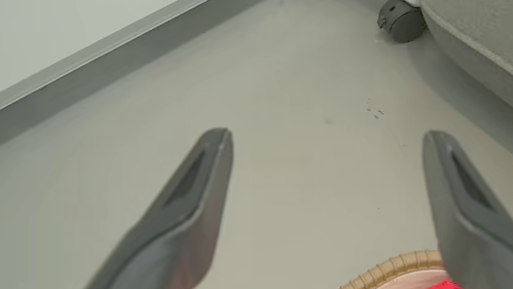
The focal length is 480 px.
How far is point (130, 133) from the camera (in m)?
0.556
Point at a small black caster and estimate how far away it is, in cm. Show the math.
Location: (400, 20)
Edge pixels: (384, 3), (418, 37)
Span in pixels = √((418 - 384)² + (37 - 3)²) = 48 px
Physical span ≈ 6.1 cm
Distance from the camera = focal length × physical span / span in pixels = 480 × 6.1 / 48 = 61.0 cm
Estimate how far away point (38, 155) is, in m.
0.546
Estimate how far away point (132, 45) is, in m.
0.649
